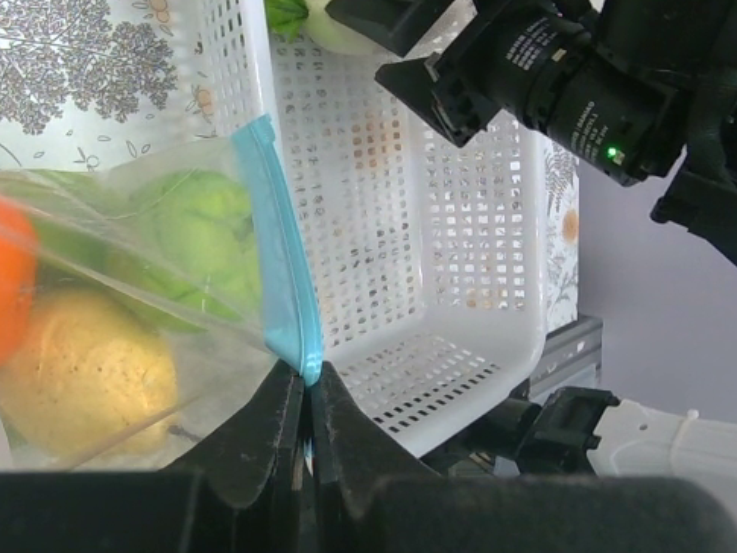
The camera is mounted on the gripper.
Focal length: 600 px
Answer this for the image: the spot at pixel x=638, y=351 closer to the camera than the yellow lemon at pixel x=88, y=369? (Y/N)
N.
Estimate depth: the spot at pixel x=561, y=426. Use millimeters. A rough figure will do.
539 millimetres.
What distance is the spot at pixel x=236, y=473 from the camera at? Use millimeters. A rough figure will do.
75 millimetres.
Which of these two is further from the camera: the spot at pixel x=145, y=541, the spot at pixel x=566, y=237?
The spot at pixel x=566, y=237.
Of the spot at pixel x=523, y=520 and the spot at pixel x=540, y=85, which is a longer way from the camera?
The spot at pixel x=540, y=85.
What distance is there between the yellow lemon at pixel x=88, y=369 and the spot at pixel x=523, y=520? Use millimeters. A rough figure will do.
220 millimetres.
